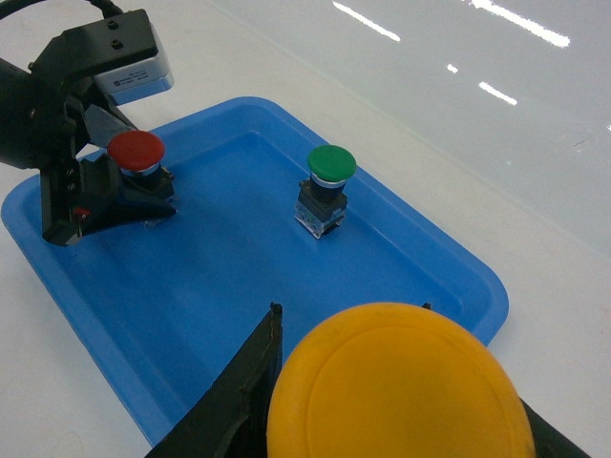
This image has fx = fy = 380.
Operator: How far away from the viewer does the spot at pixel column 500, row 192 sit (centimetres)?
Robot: It's 43.2 cm away.
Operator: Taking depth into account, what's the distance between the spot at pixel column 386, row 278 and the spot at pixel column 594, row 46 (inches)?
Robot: My estimate is 11.9 in.
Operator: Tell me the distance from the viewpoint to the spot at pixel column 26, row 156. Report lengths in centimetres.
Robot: Close to 22.1 cm.
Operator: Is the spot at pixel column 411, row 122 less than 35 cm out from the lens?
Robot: no
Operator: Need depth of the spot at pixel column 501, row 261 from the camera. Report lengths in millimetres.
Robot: Around 362 mm.
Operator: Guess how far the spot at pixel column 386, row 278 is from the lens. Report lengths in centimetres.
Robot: Around 32.5 cm.
